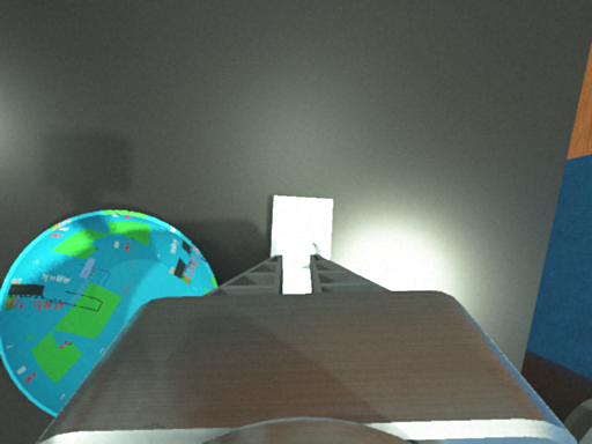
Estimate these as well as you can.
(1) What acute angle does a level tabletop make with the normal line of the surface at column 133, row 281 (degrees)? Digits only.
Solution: 90
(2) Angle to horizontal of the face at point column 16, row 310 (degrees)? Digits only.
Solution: 69
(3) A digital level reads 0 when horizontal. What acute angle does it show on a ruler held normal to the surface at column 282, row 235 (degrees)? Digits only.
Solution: 90
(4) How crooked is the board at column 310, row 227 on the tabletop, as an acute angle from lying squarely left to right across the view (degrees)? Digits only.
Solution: 87
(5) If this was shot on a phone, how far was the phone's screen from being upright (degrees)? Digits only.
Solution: 85
